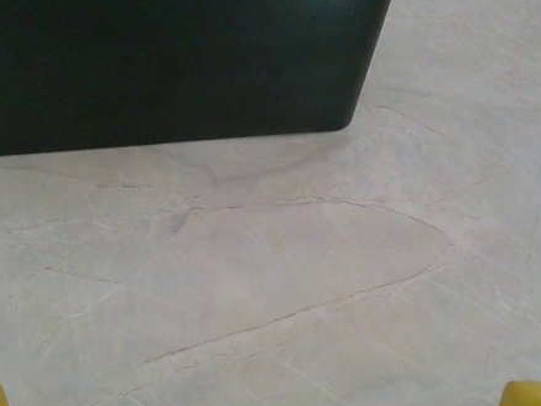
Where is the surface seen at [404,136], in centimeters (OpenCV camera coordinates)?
(5.9, -2.9, 21.8)

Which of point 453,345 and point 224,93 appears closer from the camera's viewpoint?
point 453,345

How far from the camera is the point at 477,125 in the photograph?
228 mm

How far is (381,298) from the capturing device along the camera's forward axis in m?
0.166

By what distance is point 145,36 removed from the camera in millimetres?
160

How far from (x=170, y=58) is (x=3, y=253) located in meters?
0.088

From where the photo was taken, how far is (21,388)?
0.135 m

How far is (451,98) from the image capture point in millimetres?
238

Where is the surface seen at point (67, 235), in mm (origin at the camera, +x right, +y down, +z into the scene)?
(-72, 12, 168)

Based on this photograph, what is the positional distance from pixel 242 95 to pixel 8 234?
0.323 ft

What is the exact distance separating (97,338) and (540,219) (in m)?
0.172

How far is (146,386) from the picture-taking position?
0.139m

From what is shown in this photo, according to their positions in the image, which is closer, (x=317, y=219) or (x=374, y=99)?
(x=317, y=219)

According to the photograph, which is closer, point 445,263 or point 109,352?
point 109,352

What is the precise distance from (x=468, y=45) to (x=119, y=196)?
0.202m

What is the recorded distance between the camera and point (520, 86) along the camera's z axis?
0.819 feet

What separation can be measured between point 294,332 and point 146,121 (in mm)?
97

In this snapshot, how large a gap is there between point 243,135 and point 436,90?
0.333 ft

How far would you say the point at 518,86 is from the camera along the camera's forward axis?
0.818 feet

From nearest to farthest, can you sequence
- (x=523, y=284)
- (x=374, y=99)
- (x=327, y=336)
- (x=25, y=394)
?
(x=25, y=394) → (x=327, y=336) → (x=523, y=284) → (x=374, y=99)

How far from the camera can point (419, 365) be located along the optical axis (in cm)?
15.3

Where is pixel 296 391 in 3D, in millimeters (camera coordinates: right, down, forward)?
(8, 57, 143)

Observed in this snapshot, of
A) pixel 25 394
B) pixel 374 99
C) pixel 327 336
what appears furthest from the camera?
pixel 374 99
